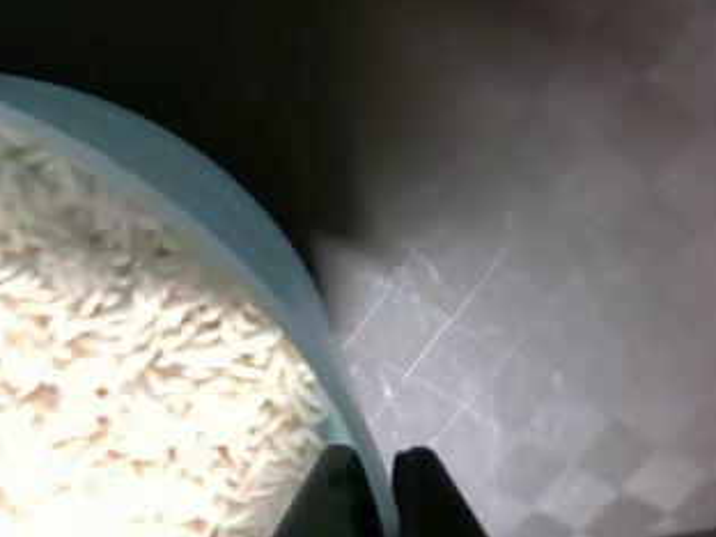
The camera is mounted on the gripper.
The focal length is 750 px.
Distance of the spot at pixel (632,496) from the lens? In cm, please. I'd say 14.4 centimetres.
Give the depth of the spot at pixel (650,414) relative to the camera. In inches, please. The spot at pixel (650,414) sits about 5.3 inches away.
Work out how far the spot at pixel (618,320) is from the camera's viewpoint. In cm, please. 12.6 centimetres.
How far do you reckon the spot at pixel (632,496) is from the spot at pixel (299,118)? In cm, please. Straight line: 9.6 centimetres.
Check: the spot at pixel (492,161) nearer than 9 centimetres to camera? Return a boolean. False
